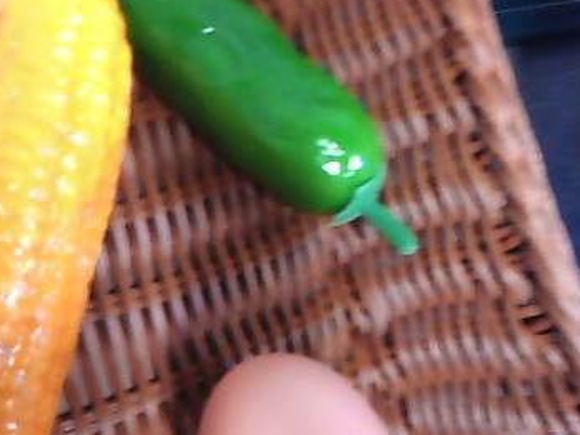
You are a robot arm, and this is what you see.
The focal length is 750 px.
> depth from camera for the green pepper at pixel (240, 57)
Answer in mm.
The camera is 183 millimetres from the green pepper at pixel (240, 57).
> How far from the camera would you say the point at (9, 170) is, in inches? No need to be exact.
5 inches or so.
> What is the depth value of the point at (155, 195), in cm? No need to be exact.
Roughly 20 centimetres from the viewpoint.
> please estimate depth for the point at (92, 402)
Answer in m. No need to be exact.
The depth is 0.19 metres.
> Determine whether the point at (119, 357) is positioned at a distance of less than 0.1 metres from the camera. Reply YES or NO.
NO
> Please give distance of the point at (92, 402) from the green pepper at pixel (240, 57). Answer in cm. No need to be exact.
Somewhere around 9 centimetres.
